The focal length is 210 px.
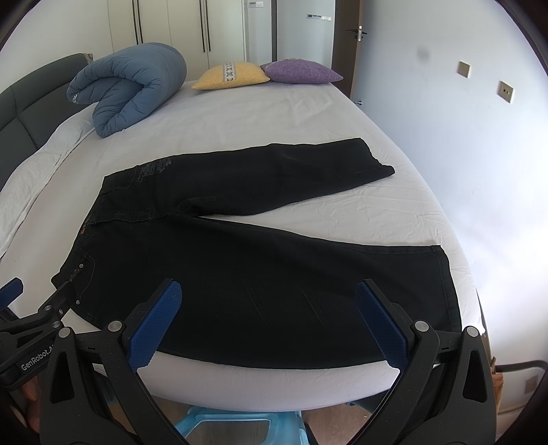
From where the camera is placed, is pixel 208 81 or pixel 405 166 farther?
pixel 208 81

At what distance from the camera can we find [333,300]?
28.7 centimetres

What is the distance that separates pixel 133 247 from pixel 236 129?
473 mm

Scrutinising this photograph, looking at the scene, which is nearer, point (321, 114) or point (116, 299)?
point (116, 299)

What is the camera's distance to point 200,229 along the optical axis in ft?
1.191

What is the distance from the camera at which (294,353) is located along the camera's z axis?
0.244 m

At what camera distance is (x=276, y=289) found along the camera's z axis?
299mm

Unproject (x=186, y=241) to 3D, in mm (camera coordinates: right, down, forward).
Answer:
(-149, 22, 349)

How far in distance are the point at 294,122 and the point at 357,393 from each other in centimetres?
72.8

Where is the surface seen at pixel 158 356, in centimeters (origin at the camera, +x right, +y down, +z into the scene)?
(-16.6, 18.6, 23.6)

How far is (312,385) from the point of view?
22.3 centimetres

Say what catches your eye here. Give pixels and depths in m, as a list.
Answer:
- yellow pillow [231, 75]: 0.932 m
- white bed [274, 113]: 0.695 m

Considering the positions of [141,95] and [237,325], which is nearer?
[237,325]

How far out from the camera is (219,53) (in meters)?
2.198

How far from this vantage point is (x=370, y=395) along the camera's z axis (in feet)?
0.682

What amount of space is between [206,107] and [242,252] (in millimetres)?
780

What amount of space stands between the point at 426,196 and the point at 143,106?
1.119 m

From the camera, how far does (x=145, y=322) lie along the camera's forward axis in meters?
0.074
